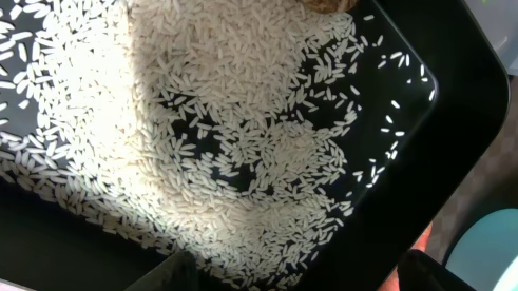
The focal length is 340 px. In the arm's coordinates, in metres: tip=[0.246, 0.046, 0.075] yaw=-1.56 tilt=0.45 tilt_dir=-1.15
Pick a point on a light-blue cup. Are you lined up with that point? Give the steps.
Light-blue cup: at (515, 250)
Where the gripper would land: (229, 172)
Offset right in the image: about 0.166 m
Offset up in the image: about -0.060 m
Image right, in the arm's axes = (cos(yaw), sin(yaw)) = (cos(-1.56), sin(-1.56)) = (0.011, -1.000)
Image up, in the arm's axes = (-sin(yaw), cos(yaw)) = (1.000, 0.011)
Move = offset right * image right + offset up * image up = 0.166 * (0.011, -1.000) + (-0.060) * (1.000, 0.011) = (-0.058, -0.167) m
Goal = tip + move = (0.246, 0.046) + (-0.058, -0.167) = (0.188, -0.121) m
Distance to move = sqrt((-0.058)^2 + (-0.167)^2) = 0.177 m
Lined up (within 0.02 m)? 0.177 >= 0.02, so no
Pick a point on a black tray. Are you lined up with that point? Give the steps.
Black tray: at (27, 243)
Where the gripper would land: (229, 172)
Offset right in the image: about -0.078 m
Offset up in the image: about -0.009 m
Image right, in the arm's axes = (cos(yaw), sin(yaw)) = (cos(-1.56), sin(-1.56)) = (0.011, -1.000)
Image up, in the arm's axes = (-sin(yaw), cos(yaw)) = (1.000, 0.011)
Move = offset right * image right + offset up * image up = -0.078 * (0.011, -1.000) + (-0.009) * (1.000, 0.011) = (-0.010, 0.078) m
Goal = tip + move = (0.246, 0.046) + (-0.010, 0.078) = (0.236, 0.124) m
Distance to move = sqrt((-0.010)^2 + 0.078^2) = 0.079 m
Lined up (within 0.02 m)? 0.079 >= 0.02, so no
